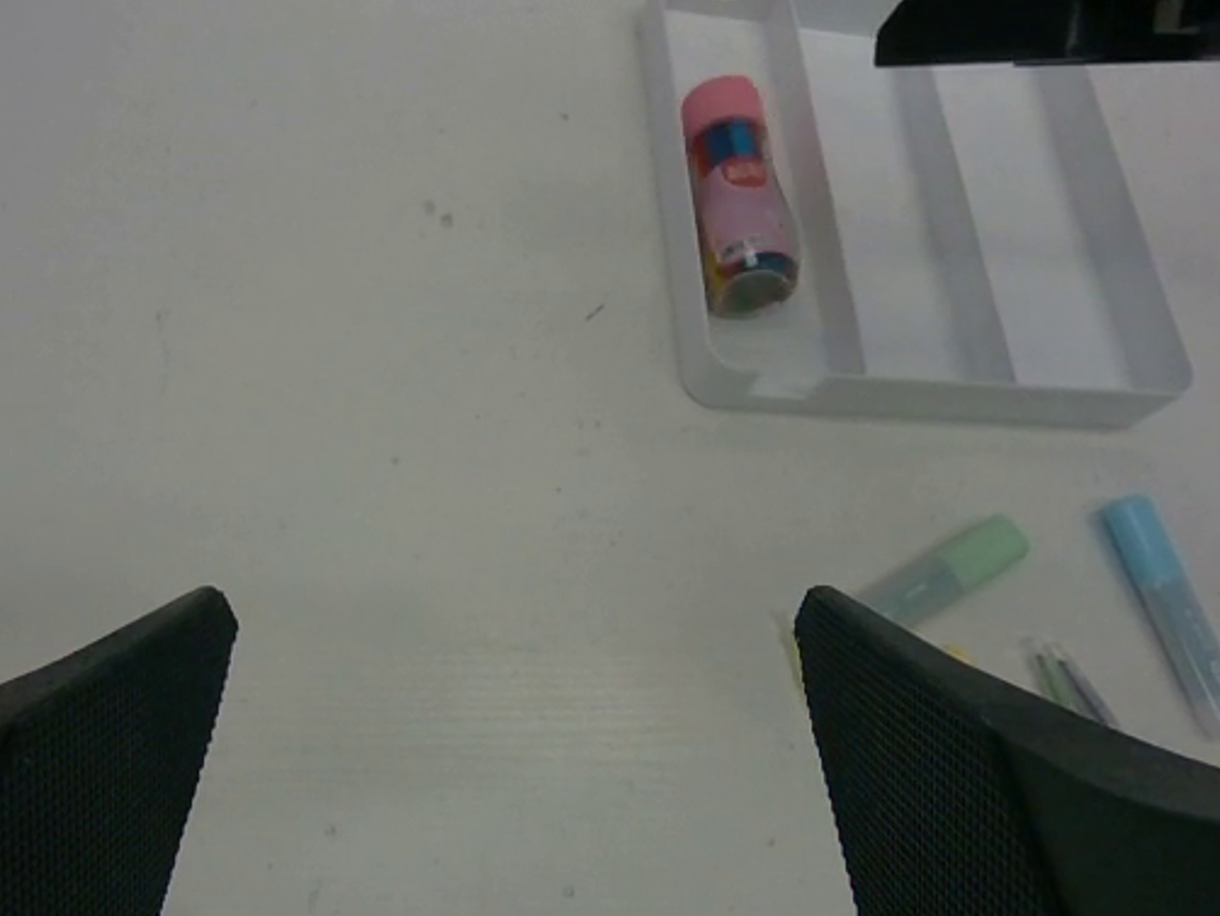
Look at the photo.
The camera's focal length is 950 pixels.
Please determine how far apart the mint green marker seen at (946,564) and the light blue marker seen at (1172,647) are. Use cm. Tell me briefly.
Somewhere around 12 cm.
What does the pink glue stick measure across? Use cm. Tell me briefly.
Approximately 4 cm.
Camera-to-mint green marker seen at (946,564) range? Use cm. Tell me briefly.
43 cm or so.
